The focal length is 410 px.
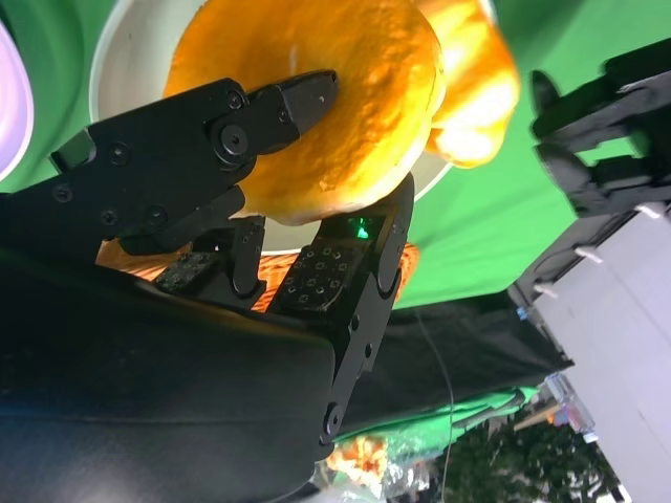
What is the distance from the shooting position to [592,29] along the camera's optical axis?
33.2 cm

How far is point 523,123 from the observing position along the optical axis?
1.274ft

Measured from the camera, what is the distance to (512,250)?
58.7 cm

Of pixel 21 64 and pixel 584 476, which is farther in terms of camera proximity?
pixel 584 476

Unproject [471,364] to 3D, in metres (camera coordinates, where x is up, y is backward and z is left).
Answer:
(-0.273, -0.973, -0.313)

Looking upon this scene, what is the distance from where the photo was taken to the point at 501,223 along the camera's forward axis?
51.9cm

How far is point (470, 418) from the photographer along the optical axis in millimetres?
1010

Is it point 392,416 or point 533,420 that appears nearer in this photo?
point 392,416

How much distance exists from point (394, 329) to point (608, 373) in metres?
1.72

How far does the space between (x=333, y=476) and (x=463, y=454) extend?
3074 mm

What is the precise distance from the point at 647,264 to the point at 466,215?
190.4 cm

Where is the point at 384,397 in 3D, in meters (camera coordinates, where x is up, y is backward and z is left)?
(-0.323, -0.891, -0.096)

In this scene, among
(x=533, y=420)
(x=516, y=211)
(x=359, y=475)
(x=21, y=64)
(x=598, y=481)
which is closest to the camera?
(x=21, y=64)

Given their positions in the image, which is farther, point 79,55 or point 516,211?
point 516,211

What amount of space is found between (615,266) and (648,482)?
105.2cm

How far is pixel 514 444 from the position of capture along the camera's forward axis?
3.55 metres

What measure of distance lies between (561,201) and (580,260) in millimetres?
1956

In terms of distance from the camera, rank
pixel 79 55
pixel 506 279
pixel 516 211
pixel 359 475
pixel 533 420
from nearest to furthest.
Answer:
pixel 79 55 → pixel 516 211 → pixel 506 279 → pixel 359 475 → pixel 533 420

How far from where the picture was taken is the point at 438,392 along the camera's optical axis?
91.9cm

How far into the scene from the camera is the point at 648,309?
1891 millimetres

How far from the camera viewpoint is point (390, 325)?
1.00m

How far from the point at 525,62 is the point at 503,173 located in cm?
13.1

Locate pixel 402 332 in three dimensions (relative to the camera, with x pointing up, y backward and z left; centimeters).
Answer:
(-20.1, -99.4, -15.0)
